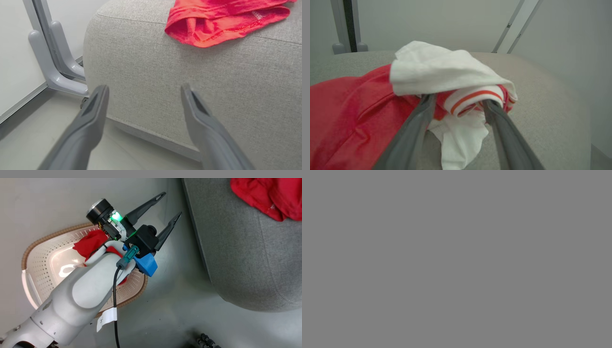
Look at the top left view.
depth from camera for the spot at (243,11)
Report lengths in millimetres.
approx. 236 millimetres
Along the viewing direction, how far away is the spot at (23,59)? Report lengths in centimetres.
approx. 50.9 centimetres
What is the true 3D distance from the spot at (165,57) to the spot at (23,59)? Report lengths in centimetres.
approx. 43.9 centimetres
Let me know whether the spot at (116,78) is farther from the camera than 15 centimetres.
yes
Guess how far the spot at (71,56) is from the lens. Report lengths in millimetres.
approx. 657 millimetres
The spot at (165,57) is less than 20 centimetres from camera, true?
no
